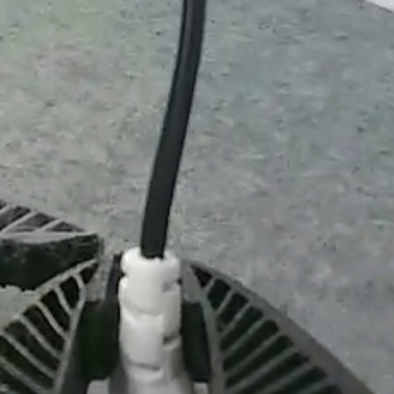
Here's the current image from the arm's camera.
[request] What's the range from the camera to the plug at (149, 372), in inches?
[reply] It's about 4.6 in away.
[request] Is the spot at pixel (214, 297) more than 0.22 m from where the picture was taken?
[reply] No.
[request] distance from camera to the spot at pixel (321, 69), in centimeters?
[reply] Estimated at 49.0 cm.
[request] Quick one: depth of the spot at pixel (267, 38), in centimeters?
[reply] Its depth is about 51.2 cm.
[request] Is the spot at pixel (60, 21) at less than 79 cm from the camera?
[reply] Yes.
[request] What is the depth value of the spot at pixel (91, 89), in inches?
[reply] Somewhere near 18.8 in.
